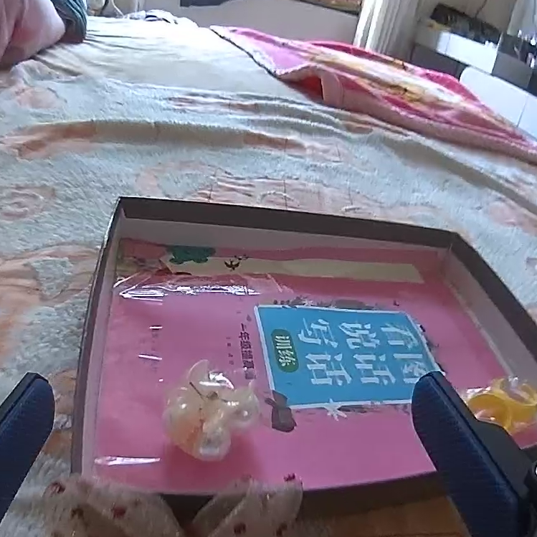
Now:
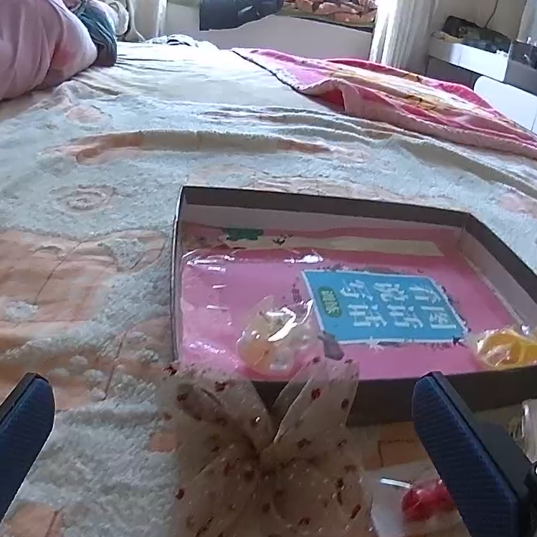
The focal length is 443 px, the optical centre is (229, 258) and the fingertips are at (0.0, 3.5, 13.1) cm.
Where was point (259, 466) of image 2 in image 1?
out of view
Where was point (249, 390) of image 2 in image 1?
[159, 508]
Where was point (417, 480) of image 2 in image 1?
out of view
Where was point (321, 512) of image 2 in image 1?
out of view
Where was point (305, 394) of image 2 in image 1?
[226, 528]
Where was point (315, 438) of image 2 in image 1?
out of view
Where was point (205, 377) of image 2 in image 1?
[103, 494]
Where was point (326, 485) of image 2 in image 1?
out of view
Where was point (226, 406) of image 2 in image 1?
[128, 532]
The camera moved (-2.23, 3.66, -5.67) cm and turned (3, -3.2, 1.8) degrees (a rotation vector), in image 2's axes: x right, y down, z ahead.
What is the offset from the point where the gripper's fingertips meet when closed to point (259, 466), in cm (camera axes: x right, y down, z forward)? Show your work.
Same point in image 1: out of view, so can't triangulate
Depth by eye ≈ 17.2 cm
Right of the camera ≈ 1.2 cm
Down from the camera ≈ 8.8 cm
From the fingertips = (right, down, depth) − fingertips = (1.2, 8.8, 17.2) − (0.0, 3.5, 13.1) = (1.2, 5.3, 4.1) cm
Between the fingers? no
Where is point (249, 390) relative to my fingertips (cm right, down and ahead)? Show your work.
Same point in image 1: (159, 508)
Lens distortion: too large to triangulate
Depth by eye ≈ 18.4 cm
Right of the camera ≈ 0.8 cm
Down from the camera ≈ 5.7 cm
From the fingertips = (right, down, depth) − fingertips = (0.8, 5.7, 18.4) − (0.0, 3.5, 13.1) = (0.8, 2.2, 5.3) cm
Between the fingers? no
